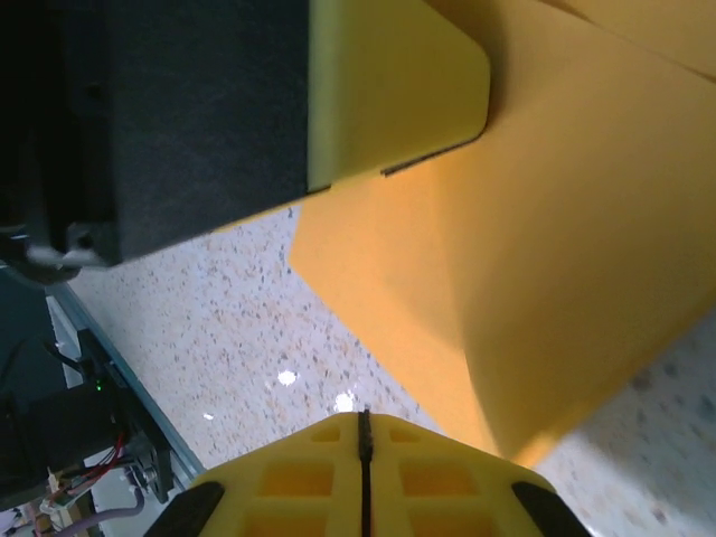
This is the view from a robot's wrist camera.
Measured from the camera, the surface at (x=86, y=85) is 67 millimeters away.
Ranking the surface at (x=335, y=252) and the surface at (x=0, y=223) by depth, the farther comes out as the surface at (x=335, y=252).
From the viewpoint of this photo, the surface at (x=503, y=219) is 93 millimeters away.
Of the surface at (x=486, y=383) and the surface at (x=38, y=486), the one nearer the lens is the surface at (x=486, y=383).
Relative to the camera, the surface at (x=517, y=387) sits at a depth of 100 millimeters.
